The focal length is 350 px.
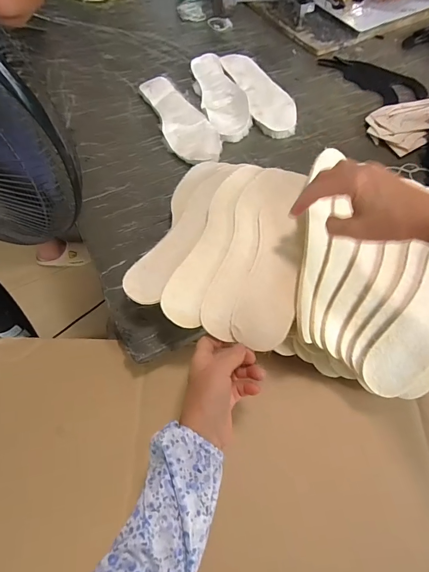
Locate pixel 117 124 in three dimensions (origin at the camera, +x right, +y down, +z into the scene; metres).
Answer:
(-0.190, -0.316, 0.691)

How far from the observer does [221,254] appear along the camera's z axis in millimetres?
431

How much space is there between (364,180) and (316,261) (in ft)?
0.409

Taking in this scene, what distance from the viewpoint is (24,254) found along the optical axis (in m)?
1.290

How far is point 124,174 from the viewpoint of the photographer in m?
0.614

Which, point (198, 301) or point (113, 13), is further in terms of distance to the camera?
point (113, 13)

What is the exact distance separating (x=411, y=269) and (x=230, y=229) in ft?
0.755

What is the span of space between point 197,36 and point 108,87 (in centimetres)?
30.3

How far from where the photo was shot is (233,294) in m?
0.406

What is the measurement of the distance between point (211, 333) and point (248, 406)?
0.160 m

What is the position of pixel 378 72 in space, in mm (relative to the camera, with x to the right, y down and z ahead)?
(362, -472, 778)

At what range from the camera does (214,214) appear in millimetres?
470

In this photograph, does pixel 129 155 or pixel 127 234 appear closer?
pixel 127 234

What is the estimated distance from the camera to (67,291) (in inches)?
54.80

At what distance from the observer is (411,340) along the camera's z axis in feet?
1.377

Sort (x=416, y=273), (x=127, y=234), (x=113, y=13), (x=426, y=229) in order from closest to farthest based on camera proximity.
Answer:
(x=426, y=229)
(x=416, y=273)
(x=127, y=234)
(x=113, y=13)

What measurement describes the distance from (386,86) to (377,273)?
0.538 meters

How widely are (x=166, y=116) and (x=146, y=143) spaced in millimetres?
71

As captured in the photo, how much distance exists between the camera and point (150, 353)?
1.444 ft

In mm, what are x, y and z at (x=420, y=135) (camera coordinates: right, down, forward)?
(379, -277, 647)

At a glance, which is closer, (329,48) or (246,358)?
(246,358)

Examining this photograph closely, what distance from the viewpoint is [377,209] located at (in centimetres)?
31.4

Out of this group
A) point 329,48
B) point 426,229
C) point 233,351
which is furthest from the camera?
point 329,48
